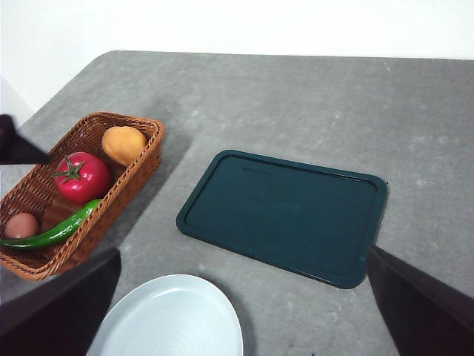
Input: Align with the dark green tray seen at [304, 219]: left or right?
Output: Right.
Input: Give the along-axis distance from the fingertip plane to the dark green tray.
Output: About 29.1 centimetres.
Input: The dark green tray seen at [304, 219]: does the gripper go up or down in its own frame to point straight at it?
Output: Down.
